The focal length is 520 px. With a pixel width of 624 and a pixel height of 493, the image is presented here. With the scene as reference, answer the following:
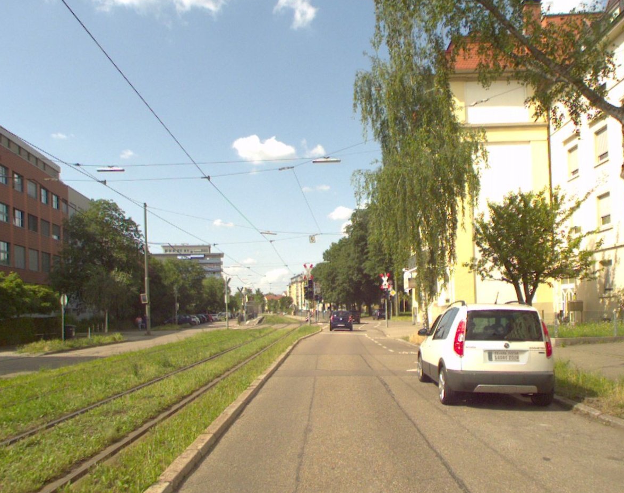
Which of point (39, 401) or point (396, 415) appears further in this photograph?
point (39, 401)

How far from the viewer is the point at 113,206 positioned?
54988mm

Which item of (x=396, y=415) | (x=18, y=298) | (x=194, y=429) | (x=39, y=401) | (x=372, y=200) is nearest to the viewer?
(x=194, y=429)

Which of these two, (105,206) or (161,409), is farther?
(105,206)

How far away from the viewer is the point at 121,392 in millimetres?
9985

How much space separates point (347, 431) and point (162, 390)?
4.74m

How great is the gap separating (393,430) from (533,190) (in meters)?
22.1

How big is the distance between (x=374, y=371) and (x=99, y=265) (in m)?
43.7

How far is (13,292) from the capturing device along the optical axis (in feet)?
86.6

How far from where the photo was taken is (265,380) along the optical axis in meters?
10.9

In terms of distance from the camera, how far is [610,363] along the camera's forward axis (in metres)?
12.2

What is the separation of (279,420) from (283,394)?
2.20m

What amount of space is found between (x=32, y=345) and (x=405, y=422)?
23467mm

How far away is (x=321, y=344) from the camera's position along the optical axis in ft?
74.4

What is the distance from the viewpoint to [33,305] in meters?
30.2

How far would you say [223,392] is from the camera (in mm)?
9051

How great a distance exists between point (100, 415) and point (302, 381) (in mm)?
4343

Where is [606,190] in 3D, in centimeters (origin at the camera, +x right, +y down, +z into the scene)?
(1423, -256, 2536)

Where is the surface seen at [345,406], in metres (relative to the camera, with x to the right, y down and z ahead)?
(0.52, 2.48, 7.81)

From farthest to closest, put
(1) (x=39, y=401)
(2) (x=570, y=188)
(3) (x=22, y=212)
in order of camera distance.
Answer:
(3) (x=22, y=212) > (2) (x=570, y=188) > (1) (x=39, y=401)

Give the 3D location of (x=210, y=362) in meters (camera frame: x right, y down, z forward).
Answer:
(-3.10, 3.50, 15.34)

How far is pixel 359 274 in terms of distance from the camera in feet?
245
